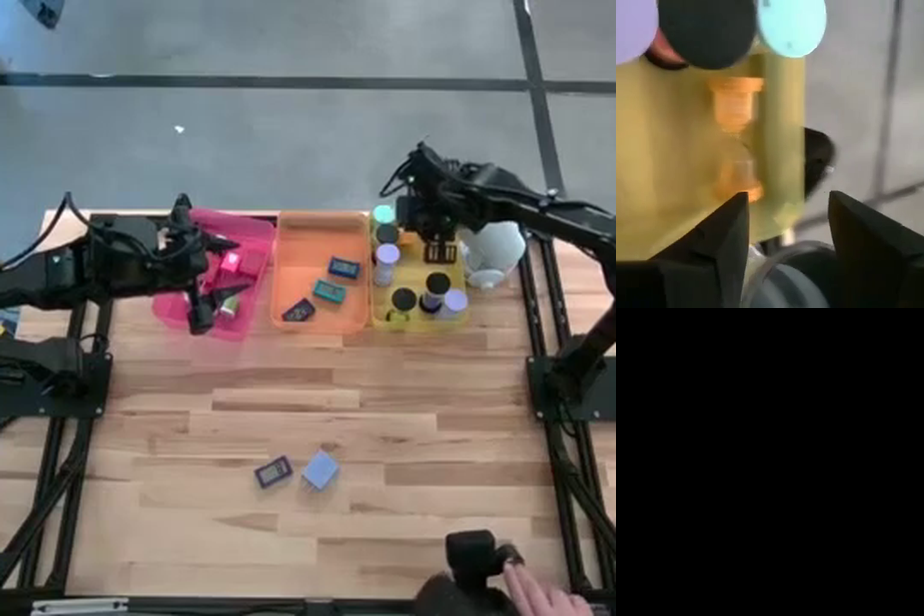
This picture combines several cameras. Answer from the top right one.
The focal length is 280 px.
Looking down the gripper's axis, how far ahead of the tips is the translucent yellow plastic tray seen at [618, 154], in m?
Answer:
0.099 meters
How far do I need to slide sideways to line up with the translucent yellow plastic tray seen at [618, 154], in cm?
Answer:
12.4 centimeters to the left
